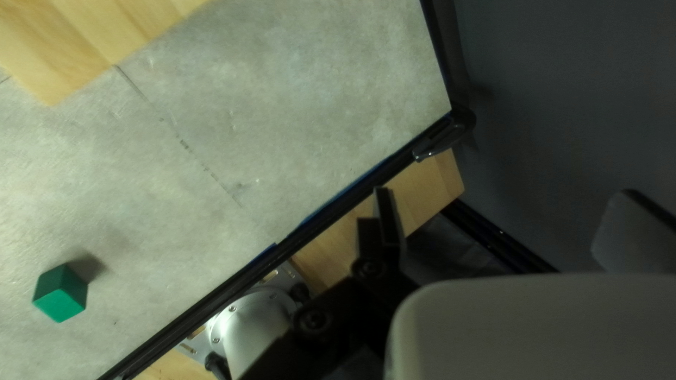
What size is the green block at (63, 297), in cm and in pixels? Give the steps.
Real span ~ 5.5 cm
Opposite edges: (40, 275), (79, 312)
Span in pixels = sqrt((79 - 40)**2 + (312 - 275)**2) = 54 px
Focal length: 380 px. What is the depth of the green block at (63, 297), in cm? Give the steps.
Depth = focal length * real span / span in pixels = 380 * 5.5 / 54 = 38.7 cm
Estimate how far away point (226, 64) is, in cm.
37.1
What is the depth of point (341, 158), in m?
0.483
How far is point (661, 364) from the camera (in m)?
0.062
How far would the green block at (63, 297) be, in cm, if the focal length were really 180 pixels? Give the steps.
Depth = focal length * real span / span in pixels = 180 * 5.5 / 54 = 18.3 cm
